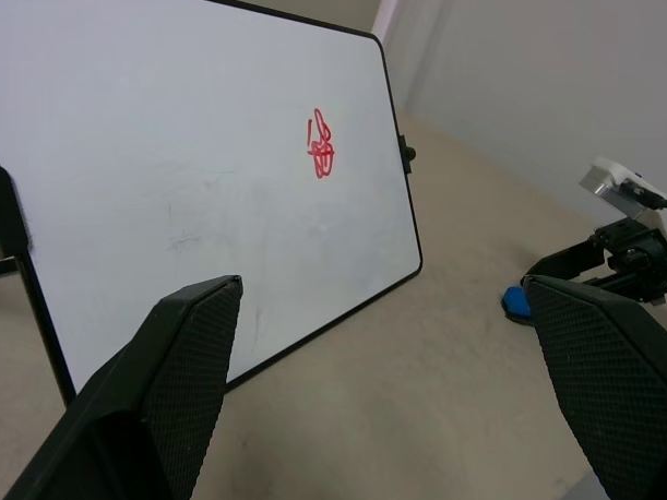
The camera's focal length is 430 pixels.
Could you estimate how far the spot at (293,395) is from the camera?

Approx. 23.7 centimeters.

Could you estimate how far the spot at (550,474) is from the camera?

Approx. 23.7 centimeters.

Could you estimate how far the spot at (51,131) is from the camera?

Approx. 16.2 centimeters.

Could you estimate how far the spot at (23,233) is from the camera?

Approx. 14.9 centimeters.

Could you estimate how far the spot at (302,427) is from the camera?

Approx. 22.1 centimeters.

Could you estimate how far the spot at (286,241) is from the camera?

Approx. 25.8 centimeters.

